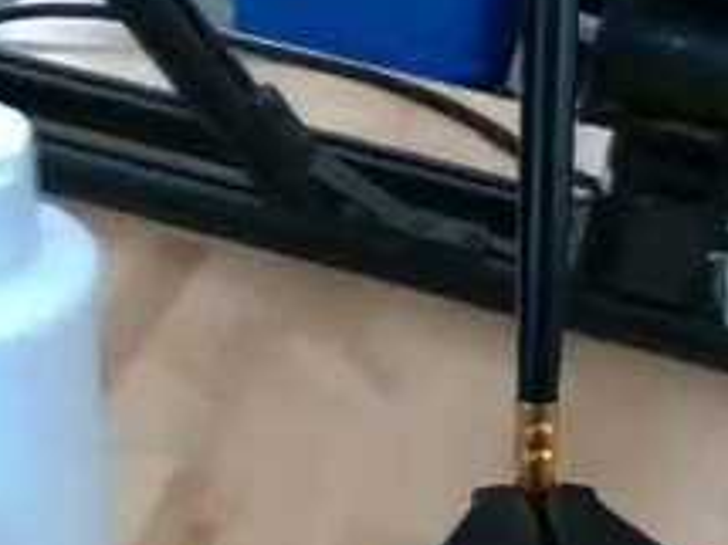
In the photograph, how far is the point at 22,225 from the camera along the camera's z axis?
0.206 m

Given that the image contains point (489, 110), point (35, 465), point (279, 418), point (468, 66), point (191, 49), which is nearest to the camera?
point (35, 465)

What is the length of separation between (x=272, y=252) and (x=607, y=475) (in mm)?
168

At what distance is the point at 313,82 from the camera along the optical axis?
582 mm

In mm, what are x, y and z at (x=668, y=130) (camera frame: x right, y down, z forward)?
(109, -51, 393)

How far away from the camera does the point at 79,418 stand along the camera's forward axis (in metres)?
0.226

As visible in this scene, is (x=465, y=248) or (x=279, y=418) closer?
(x=279, y=418)

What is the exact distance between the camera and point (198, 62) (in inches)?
16.77

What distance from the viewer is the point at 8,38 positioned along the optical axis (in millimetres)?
561

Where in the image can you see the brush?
[540,133]

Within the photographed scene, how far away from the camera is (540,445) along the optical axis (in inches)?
4.24

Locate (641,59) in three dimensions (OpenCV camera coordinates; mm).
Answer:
(94, -71, 371)

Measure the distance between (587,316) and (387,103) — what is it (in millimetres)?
190

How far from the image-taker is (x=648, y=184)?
1.326 feet

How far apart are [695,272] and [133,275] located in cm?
21.8

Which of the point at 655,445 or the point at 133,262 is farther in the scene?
the point at 133,262

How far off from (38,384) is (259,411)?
6.90 inches

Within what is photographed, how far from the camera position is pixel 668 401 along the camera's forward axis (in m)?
0.411
